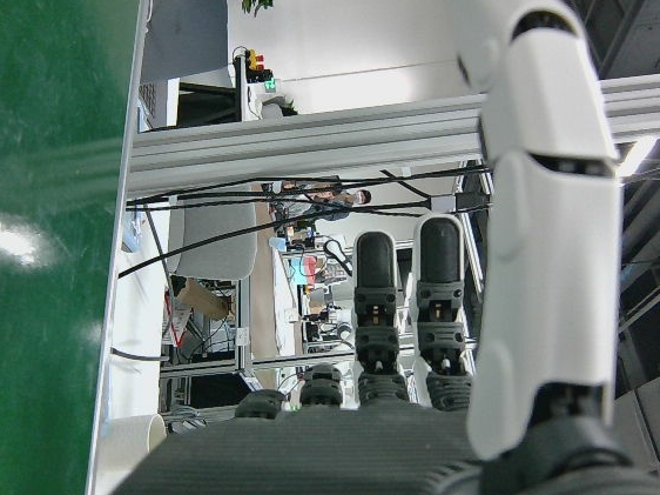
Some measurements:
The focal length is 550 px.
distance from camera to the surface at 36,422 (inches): 8.7
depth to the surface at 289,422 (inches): 3.6
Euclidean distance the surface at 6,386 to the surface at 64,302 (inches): 2.3
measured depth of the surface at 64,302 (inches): 10.0
